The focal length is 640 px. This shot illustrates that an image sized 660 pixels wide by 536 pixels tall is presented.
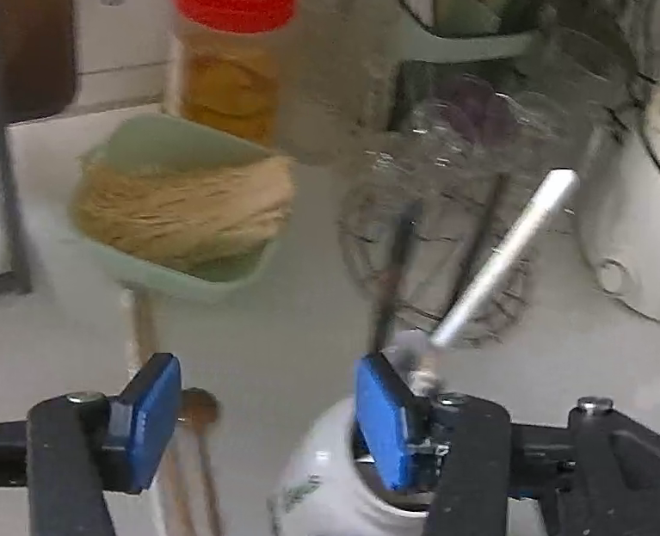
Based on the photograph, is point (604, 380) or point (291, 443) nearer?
point (291, 443)

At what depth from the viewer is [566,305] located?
0.554 m

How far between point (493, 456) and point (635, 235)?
508 mm

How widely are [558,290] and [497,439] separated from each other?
50.4cm

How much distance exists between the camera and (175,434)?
1.283 feet

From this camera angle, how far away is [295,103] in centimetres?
54.1

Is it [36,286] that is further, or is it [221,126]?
[221,126]

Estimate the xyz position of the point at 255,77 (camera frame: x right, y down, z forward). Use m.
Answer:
(-0.055, -0.142, 0.466)

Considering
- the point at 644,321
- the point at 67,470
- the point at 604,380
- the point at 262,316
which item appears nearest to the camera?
the point at 67,470

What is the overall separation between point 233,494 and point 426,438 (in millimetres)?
305

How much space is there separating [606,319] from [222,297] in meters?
0.356

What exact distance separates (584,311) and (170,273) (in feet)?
1.220

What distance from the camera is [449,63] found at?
0.531m

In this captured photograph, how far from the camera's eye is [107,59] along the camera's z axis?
503mm

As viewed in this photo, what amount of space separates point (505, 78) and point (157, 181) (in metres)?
0.348

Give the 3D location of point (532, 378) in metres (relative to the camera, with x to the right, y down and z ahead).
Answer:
(0.162, 0.090, 0.495)

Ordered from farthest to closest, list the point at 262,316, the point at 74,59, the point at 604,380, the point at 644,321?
the point at 644,321, the point at 604,380, the point at 262,316, the point at 74,59

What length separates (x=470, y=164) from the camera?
0.446m

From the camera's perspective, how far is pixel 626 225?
535 millimetres

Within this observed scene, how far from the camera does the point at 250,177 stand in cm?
42.0

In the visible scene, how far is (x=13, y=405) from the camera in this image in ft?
1.205

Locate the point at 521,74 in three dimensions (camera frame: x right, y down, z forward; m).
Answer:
(0.185, -0.181, 0.578)

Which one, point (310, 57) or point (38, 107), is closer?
point (38, 107)
